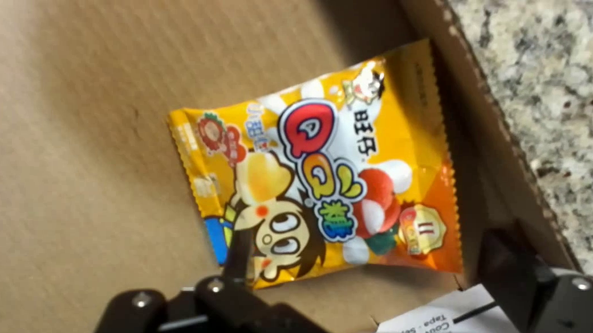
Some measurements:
How wide must the gripper open to fit around the orange-yellow candy packet, in cm? Number only.

11.2

Find the depth of the orange-yellow candy packet. Measure in cm. Number only.

17.1

Estimate the real-world distance between the orange-yellow candy packet at (318, 161) and the shallow cardboard box at (62, 221). Measure in cm. Number only.

14.1

